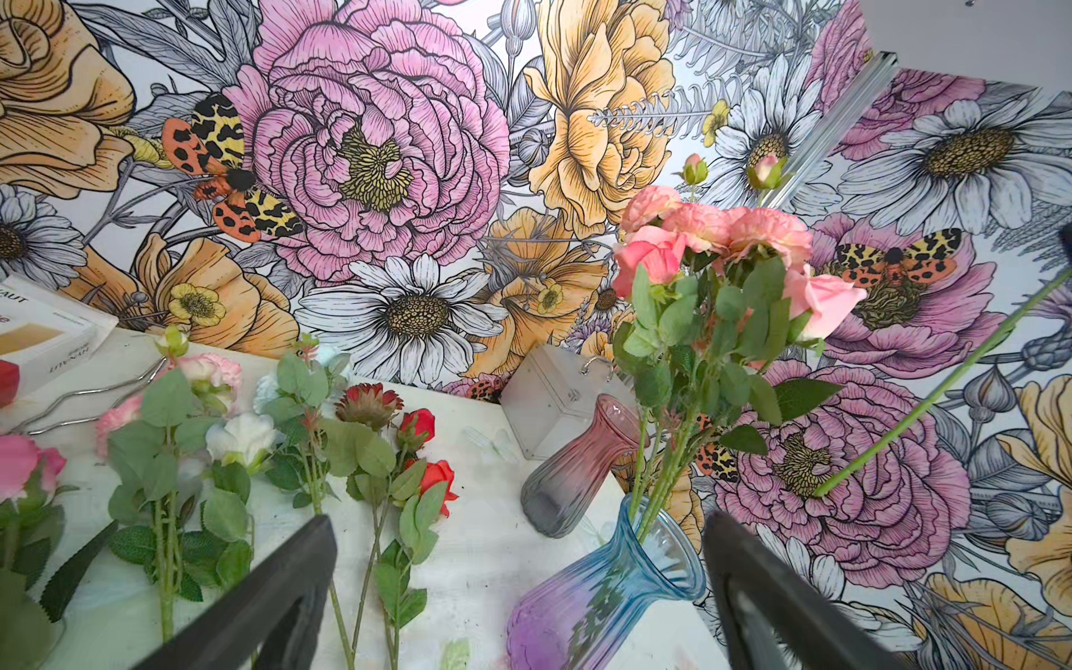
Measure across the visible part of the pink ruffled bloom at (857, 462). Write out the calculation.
Real size ≈ 29.2 cm
Endpoints: (810, 551), (899, 386)
Size in pixels = sqrt((899 - 810)^2 + (551 - 386)^2) = 187 px
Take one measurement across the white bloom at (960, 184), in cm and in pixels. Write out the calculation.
Real size ≈ 21.1 cm
Endpoints: (948, 106), (967, 230)
Size in pixels = sqrt((967 - 948)^2 + (230 - 106)^2) = 125 px
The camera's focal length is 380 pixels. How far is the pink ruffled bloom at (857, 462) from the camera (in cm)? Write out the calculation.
Distance from the camera = focal length * real size / size in pixels = 380 * 29.2 / 187 = 59.3 cm
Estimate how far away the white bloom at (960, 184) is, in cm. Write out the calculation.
Distance from the camera = focal length * real size / size in pixels = 380 * 21.1 / 125 = 64.1 cm
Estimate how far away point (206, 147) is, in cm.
40.7
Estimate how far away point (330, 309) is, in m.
0.567
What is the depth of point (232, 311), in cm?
51.3
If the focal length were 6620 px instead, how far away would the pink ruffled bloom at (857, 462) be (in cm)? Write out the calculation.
Distance from the camera = focal length * real size / size in pixels = 6620 * 29.2 / 187 = 1033.7 cm
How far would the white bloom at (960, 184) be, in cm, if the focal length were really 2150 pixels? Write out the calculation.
Distance from the camera = focal length * real size / size in pixels = 2150 * 21.1 / 125 = 362.9 cm
